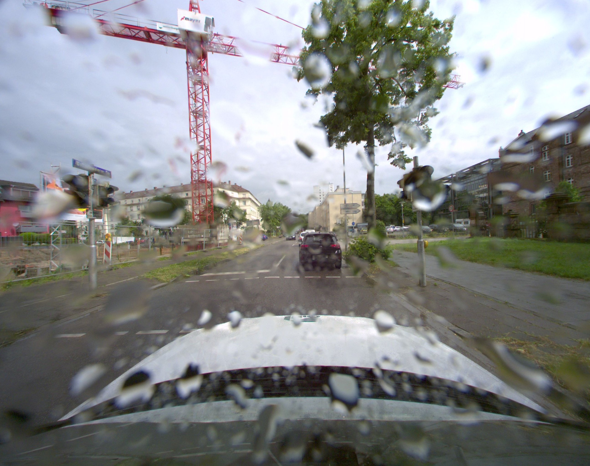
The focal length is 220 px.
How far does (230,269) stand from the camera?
9.83 metres

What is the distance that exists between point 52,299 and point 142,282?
92.0 inches

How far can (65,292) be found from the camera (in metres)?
5.86

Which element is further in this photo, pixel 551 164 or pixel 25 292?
pixel 551 164

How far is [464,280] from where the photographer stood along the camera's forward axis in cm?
564

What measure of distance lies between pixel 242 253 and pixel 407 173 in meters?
14.2

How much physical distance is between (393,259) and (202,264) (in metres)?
9.08

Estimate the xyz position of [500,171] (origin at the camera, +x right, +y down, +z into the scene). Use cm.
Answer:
(4856, -1439, 5331)

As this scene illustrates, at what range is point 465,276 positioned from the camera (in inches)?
238

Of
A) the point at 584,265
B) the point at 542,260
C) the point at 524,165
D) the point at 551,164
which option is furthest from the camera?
the point at 524,165

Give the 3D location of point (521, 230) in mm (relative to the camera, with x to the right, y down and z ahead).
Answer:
(15957, -80, 15836)

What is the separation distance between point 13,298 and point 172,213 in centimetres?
4223

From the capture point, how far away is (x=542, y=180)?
41620 mm

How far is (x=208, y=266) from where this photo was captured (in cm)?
1110

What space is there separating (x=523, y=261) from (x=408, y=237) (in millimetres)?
23103

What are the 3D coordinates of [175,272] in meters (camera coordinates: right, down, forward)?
(-4.88, 1.59, 8.70)

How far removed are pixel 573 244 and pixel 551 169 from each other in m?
46.0

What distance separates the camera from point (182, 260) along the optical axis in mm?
12727

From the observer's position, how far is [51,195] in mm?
9895

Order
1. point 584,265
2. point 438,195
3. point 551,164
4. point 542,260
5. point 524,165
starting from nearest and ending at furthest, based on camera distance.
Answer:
point 438,195 → point 584,265 → point 542,260 → point 551,164 → point 524,165

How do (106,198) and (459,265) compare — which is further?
(459,265)

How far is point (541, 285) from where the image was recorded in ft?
15.6

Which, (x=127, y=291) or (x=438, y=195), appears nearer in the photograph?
(x=438, y=195)
